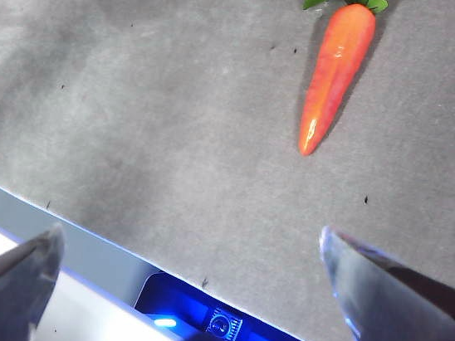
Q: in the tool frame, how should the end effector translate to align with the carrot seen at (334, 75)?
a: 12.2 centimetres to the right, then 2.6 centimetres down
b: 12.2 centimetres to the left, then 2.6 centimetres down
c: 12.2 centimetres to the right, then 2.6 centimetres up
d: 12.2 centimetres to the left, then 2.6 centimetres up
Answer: c
